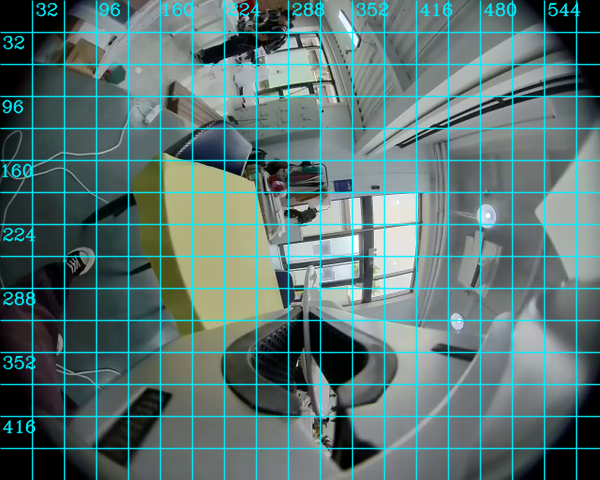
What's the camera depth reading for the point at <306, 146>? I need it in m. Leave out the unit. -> 3.0
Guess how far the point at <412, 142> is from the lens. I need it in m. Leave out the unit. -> 2.4
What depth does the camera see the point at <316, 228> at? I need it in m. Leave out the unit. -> 3.8
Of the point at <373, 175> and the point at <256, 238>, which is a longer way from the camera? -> point at <373, 175>
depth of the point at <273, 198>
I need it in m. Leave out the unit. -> 2.3
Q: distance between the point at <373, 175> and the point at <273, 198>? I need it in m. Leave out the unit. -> 2.5
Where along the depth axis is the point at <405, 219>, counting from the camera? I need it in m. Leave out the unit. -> 3.7
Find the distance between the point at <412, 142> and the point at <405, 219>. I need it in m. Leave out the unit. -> 2.2
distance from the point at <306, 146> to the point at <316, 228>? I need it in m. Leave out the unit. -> 2.1
